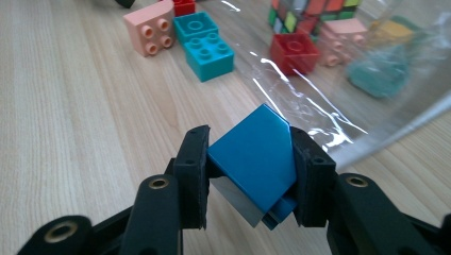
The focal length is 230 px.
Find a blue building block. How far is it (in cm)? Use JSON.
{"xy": [209, 53], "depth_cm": 18.2}
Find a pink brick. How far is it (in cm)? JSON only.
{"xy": [148, 21], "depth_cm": 18.9}
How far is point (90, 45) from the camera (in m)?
0.218
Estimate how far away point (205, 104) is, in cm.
18.2
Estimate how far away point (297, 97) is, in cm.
18.9
